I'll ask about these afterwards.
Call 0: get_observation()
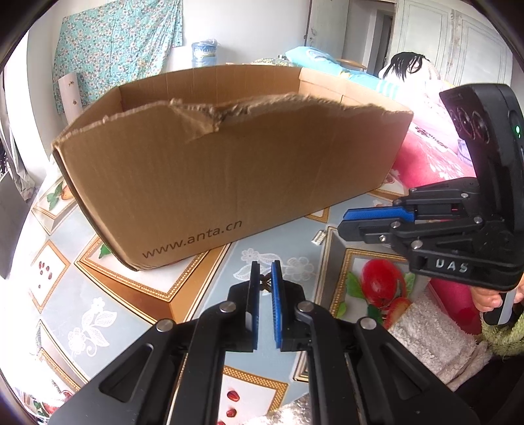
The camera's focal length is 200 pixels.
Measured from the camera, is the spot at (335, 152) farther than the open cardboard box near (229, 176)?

yes

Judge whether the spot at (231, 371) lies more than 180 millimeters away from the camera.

no

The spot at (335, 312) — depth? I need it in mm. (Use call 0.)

124

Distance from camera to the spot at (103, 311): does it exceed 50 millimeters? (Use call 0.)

yes

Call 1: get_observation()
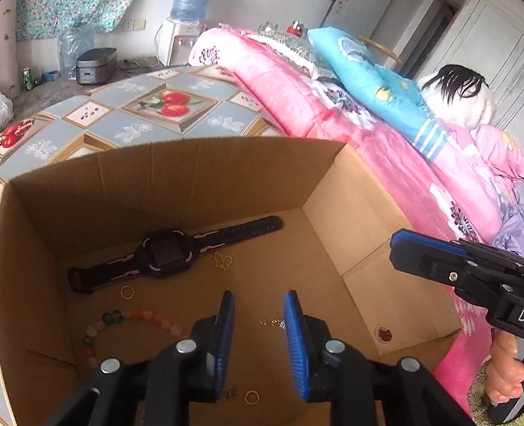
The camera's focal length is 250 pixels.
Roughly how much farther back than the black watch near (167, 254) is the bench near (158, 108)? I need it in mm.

156

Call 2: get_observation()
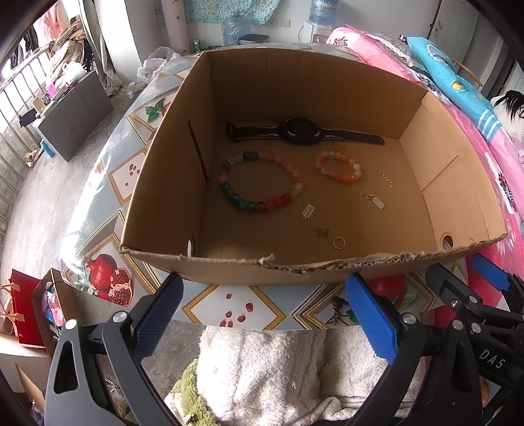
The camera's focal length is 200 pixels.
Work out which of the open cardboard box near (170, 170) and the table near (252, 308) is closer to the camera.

open cardboard box

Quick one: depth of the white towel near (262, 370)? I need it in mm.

158

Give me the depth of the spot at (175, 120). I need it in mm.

117

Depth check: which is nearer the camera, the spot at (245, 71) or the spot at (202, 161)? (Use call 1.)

spot at (202, 161)

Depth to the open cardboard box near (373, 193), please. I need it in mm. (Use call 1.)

220

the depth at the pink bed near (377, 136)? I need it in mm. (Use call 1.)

494

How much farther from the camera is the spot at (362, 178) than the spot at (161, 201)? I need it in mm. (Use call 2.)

114

